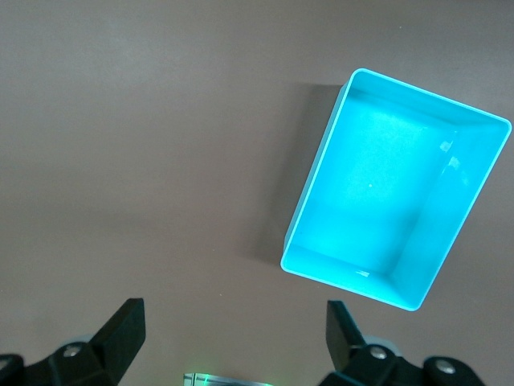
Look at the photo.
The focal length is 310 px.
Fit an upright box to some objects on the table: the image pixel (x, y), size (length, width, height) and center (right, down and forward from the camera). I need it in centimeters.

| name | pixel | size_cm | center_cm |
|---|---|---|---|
| blue plastic bin | [398, 170] | [32.5, 24.3, 10.7] | [19.6, -0.2, 51.1] |

